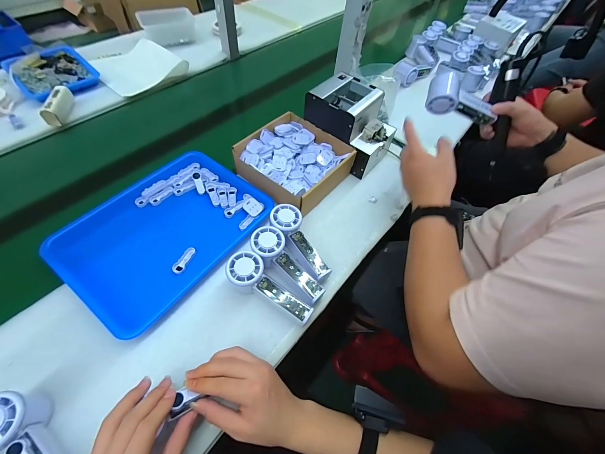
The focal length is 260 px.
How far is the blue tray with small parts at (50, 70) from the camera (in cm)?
71.2
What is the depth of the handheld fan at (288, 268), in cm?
44.9
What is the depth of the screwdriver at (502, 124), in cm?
57.4
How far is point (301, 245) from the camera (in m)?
0.458
